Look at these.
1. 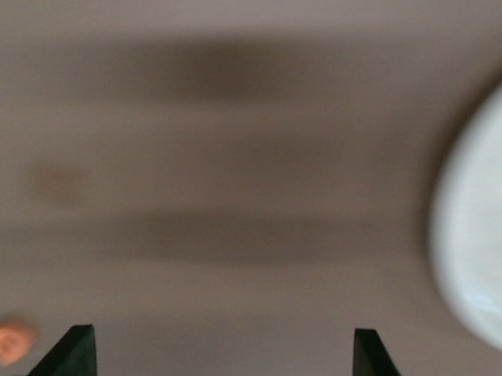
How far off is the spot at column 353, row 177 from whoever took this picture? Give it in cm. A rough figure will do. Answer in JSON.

{"estimate_cm": 23}

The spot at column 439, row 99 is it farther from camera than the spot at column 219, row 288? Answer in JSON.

{"estimate": false}

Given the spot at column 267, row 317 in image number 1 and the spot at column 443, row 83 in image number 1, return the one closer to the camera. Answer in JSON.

{"estimate": "spot at column 443, row 83 in image number 1"}

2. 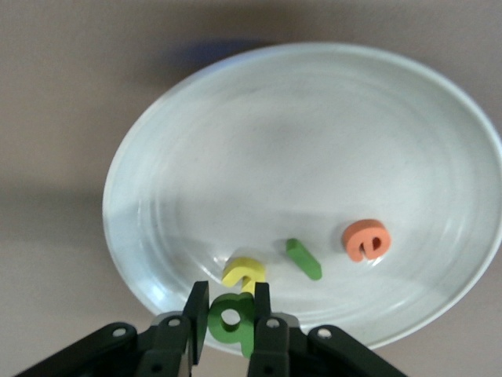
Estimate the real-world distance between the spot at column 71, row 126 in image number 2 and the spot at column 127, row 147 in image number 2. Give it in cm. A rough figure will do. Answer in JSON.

{"estimate_cm": 5}

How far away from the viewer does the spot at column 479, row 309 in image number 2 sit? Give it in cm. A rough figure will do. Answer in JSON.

{"estimate_cm": 21}

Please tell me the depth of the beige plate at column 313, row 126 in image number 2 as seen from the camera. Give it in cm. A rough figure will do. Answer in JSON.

{"estimate_cm": 14}

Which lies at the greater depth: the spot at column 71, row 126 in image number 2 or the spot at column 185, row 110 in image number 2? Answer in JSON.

{"estimate": "spot at column 71, row 126 in image number 2"}

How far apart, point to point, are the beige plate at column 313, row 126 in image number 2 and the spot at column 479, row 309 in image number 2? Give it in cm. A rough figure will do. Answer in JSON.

{"estimate_cm": 18}

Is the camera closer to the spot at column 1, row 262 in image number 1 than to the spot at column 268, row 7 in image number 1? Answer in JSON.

{"estimate": false}

